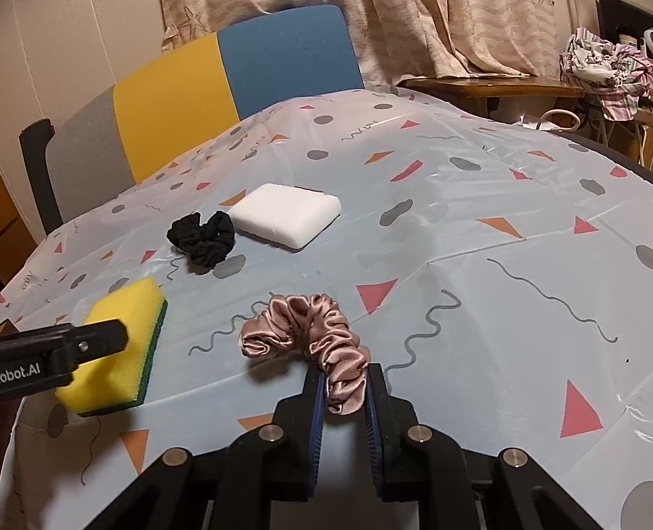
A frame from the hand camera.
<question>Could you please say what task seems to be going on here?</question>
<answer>Picking up or placing a scrunchie</answer>
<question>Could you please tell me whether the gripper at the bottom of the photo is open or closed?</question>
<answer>Partly open</answer>
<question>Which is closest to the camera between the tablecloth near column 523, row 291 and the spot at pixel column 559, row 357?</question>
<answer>the spot at pixel column 559, row 357</answer>
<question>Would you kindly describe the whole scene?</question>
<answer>A table is covered with a pale plastic cloth printed with triangles, grey ovals and squiggly lines, and on it are a pink satin scrunchie, a black scrunchie, a white block-shaped sponge and a yellow sponge with a green side. A black gripper reaches in from the bottom with its jaws at the pink scrunchie, and part of another black device shows at the left edge. Behind the table are a chair with a grey, yellow and blue back, patterned curtains and a wooden surface.</answer>
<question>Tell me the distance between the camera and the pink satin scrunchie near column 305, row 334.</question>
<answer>roughly 127 millimeters</answer>
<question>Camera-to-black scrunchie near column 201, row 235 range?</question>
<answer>roughly 251 millimeters</answer>
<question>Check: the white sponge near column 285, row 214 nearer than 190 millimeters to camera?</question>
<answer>no</answer>
